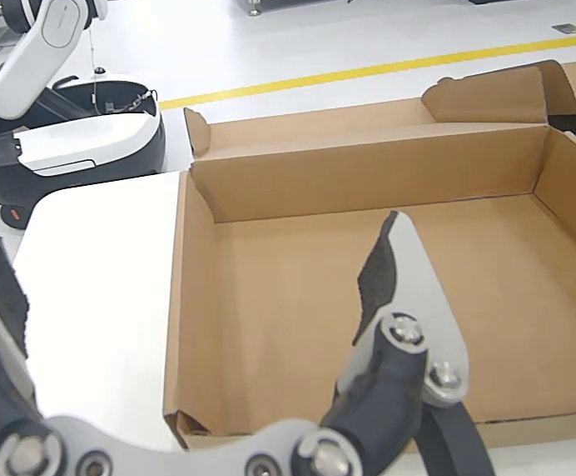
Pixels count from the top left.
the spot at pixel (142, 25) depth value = 277.0 cm.
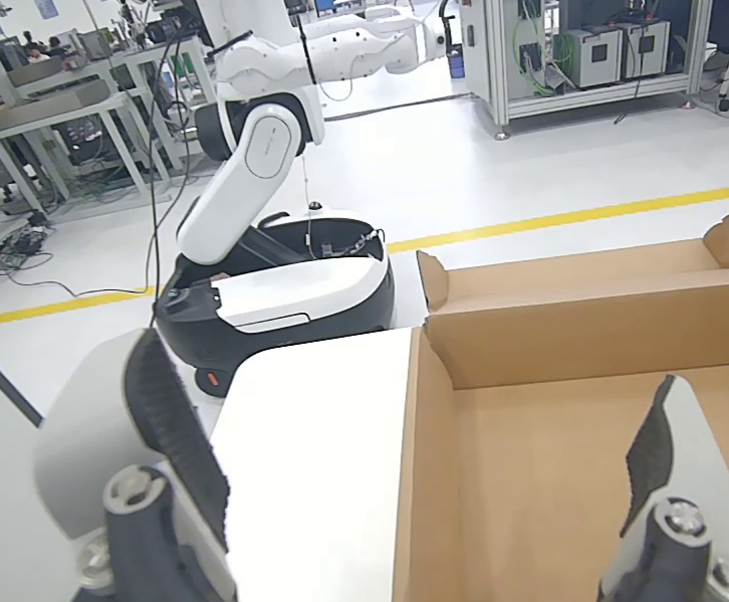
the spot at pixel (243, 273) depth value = 153.6 cm.
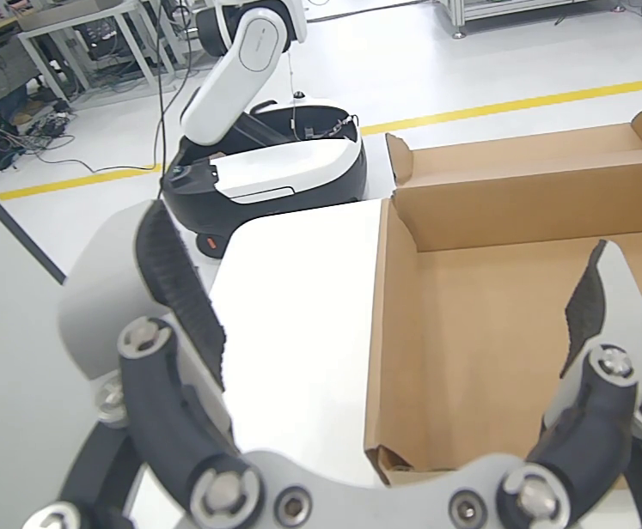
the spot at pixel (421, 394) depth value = 27.9 cm.
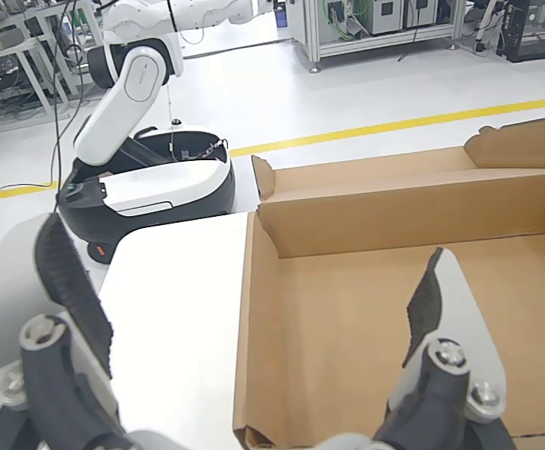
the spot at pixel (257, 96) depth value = 273.4 cm.
